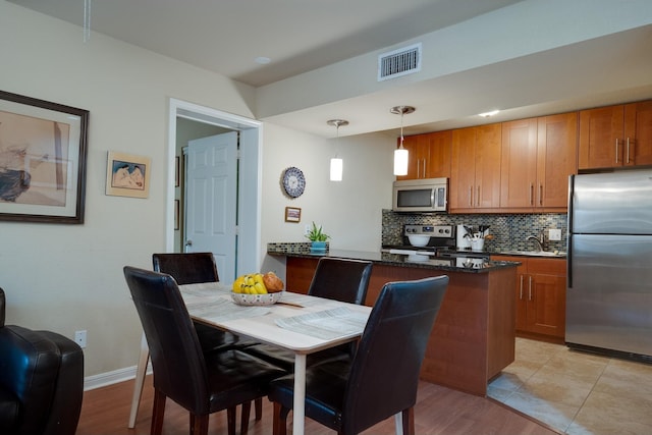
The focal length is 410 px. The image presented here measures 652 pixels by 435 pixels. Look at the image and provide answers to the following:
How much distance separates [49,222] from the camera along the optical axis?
2467 millimetres

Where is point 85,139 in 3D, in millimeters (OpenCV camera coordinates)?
(-1543, -502, 2617)

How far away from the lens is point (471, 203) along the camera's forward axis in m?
4.76

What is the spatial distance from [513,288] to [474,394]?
2.76 ft

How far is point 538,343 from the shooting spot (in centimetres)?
396

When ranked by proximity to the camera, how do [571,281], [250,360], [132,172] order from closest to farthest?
[250,360] < [132,172] < [571,281]

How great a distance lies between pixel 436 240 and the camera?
204 inches

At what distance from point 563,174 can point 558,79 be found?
1926mm

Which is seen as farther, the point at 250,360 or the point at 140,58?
the point at 140,58

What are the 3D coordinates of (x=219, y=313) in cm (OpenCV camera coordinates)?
(-45, 40, 172)

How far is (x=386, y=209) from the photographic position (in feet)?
17.6

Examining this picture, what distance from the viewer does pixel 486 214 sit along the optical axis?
494 cm

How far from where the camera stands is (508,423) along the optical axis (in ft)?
7.50

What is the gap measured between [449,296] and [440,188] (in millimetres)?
2398

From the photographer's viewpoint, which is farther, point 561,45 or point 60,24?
point 60,24

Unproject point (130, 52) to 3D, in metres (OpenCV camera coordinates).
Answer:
(-1.36, -1.15, 2.86)

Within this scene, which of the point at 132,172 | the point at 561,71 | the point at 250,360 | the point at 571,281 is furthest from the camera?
the point at 571,281

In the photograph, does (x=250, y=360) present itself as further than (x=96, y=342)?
No

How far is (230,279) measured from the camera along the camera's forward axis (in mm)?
3730

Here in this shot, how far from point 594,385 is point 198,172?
378cm

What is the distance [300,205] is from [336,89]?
137 centimetres

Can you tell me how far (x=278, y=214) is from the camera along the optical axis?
384 cm

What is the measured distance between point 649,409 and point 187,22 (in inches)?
146
